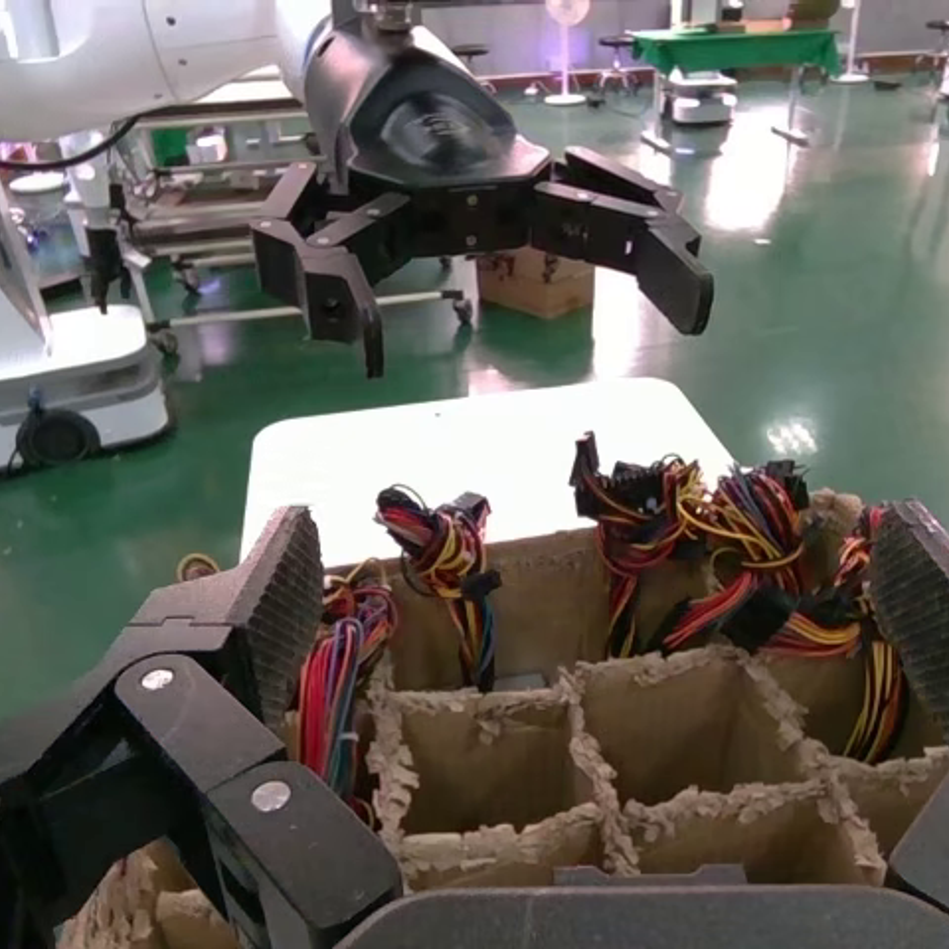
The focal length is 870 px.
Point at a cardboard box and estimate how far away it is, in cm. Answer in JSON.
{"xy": [532, 281], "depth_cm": 321.5}
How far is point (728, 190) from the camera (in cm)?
469.4
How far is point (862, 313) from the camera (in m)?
3.326
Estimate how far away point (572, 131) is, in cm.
588.1
